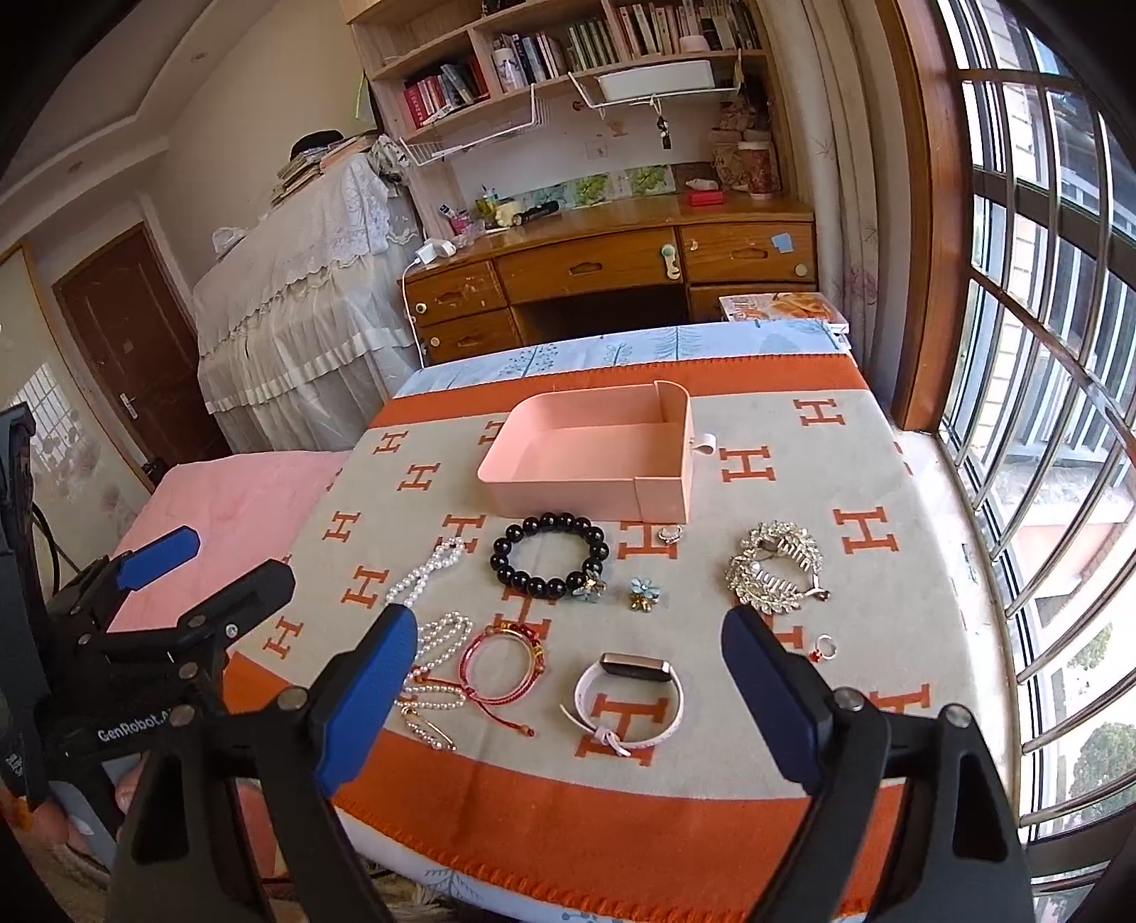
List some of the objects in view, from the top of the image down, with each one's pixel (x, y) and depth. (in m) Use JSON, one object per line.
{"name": "wooden desk", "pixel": [489, 297], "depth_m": 1.153}
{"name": "pink plastic box", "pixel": [620, 453], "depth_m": 0.412}
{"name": "silver ring", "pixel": [669, 534], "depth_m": 0.326}
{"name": "black bead bracelet", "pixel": [531, 586], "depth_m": 0.318}
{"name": "red bracelet", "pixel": [521, 632], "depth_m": 0.295}
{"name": "white pearl necklace", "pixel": [439, 640], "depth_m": 0.313}

